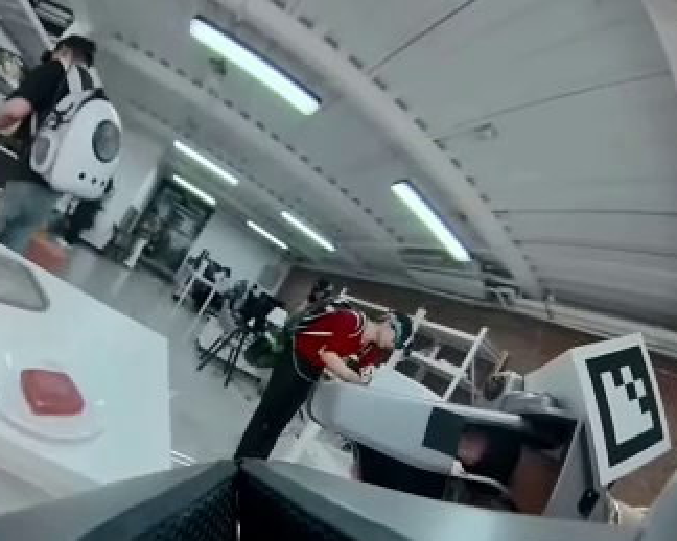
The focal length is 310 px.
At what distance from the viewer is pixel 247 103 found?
3.495 metres

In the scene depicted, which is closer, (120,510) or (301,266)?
(120,510)

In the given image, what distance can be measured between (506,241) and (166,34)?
416.3 centimetres

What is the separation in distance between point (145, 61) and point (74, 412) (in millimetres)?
4515

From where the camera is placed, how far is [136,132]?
408.1 centimetres

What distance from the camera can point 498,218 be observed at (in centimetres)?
322.3

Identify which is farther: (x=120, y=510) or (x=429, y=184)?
(x=429, y=184)

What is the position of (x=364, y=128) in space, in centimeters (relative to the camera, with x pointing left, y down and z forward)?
(-29.6, -136.8, 304.7)

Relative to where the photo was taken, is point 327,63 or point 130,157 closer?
point 327,63

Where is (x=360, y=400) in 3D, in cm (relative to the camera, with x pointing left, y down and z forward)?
(-1.3, 6.5, 15.7)

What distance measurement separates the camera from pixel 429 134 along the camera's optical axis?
270.1 cm

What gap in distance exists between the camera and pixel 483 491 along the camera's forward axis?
146mm

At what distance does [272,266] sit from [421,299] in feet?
7.856

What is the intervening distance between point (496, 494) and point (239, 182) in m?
4.952

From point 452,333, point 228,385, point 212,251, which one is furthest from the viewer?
point 212,251

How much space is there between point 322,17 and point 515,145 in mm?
1642

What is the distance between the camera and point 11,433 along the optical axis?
162 millimetres

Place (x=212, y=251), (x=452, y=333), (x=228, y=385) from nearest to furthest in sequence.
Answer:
(x=228, y=385) → (x=452, y=333) → (x=212, y=251)

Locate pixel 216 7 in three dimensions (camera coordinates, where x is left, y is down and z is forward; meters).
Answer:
(0.858, -2.284, 2.156)

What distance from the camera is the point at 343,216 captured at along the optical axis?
4.926 meters

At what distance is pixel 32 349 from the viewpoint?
287 mm

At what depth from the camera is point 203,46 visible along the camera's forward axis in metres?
2.731

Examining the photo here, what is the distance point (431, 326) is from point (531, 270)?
1.324 meters
